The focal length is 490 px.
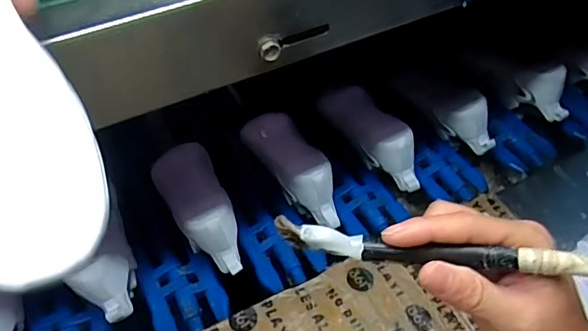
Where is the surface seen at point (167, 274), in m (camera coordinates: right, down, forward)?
(-0.165, 0.143, 0.647)

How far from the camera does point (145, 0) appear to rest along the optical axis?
0.317 m

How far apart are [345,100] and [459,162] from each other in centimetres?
20.1

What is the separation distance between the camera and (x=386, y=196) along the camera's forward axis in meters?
0.739

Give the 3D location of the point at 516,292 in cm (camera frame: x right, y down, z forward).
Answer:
(12.2, 6.9, 27.0)

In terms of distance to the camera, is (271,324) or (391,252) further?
(271,324)

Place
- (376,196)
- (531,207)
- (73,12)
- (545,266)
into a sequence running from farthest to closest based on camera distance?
(376,196) > (531,207) > (73,12) > (545,266)

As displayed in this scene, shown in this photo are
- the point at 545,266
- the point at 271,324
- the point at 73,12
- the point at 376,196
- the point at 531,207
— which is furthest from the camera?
the point at 376,196

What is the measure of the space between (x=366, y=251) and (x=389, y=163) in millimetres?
429

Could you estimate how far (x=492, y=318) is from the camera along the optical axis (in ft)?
0.875

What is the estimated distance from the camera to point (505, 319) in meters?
0.266

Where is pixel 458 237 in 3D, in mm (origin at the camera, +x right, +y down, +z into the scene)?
(91, 40, 275)

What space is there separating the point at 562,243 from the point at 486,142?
0.180 metres

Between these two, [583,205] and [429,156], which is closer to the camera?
[583,205]

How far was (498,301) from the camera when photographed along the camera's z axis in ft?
0.875

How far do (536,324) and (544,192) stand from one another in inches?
18.65

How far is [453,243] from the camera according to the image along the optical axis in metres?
0.275

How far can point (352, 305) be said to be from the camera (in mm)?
580

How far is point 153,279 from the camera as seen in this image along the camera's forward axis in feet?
2.106

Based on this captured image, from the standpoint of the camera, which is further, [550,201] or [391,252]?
[550,201]

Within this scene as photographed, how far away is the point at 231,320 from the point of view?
22.43 inches

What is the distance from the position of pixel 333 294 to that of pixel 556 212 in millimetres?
330

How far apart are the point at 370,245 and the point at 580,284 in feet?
1.451
